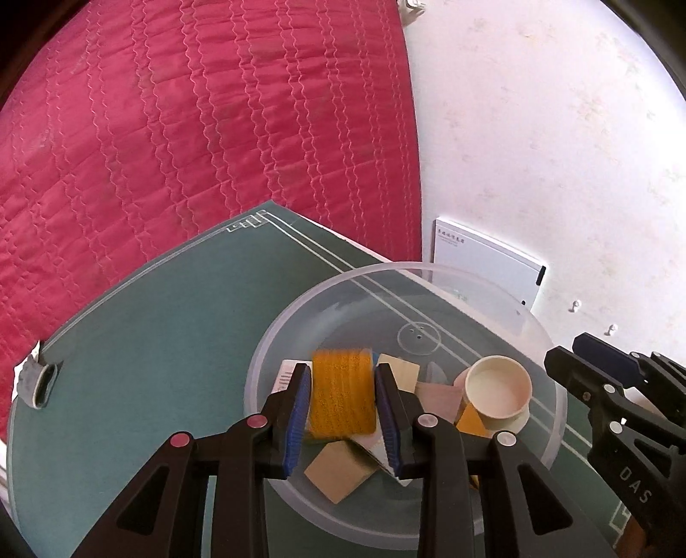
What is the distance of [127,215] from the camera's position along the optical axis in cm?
35.2

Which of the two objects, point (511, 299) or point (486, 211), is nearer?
point (511, 299)

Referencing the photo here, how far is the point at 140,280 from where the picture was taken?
366 mm

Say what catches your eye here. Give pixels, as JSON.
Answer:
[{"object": "clear bowl", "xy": [275, 344]}]

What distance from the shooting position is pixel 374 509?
0.407 feet

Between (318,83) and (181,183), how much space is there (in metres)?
0.364

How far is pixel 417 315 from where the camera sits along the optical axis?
237 mm

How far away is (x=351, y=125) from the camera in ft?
1.768

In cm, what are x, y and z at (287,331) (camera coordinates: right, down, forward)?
(-4.4, 2.3, 20.1)

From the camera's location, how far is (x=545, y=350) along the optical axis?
6.29 inches

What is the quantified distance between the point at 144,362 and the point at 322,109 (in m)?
0.585

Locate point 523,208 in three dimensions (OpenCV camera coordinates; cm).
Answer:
(48.3, -25.2, 56.4)

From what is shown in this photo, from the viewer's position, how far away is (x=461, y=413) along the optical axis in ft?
0.422

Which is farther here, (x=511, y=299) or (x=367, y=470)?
(x=511, y=299)

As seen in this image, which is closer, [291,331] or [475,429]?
[475,429]

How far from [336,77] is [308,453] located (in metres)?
0.682

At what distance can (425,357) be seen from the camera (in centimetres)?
20.1

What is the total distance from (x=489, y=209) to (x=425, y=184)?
23.4 centimetres
